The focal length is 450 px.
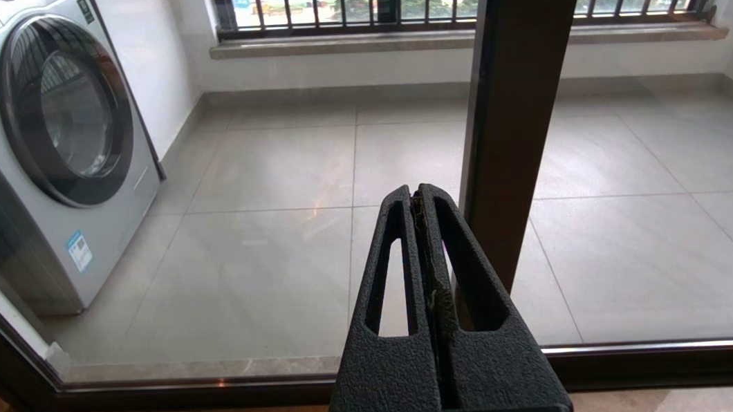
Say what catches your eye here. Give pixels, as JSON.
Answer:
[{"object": "washing machine", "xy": [40, 115]}]

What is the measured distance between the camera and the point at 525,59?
0.463 metres

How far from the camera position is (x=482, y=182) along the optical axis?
570 millimetres

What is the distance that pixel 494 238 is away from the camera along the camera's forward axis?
2.061ft

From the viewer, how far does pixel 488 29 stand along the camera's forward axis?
0.458 m

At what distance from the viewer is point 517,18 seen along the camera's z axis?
43.9cm

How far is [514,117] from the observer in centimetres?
50.7

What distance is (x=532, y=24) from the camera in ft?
1.447

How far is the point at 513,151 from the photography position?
1.756ft
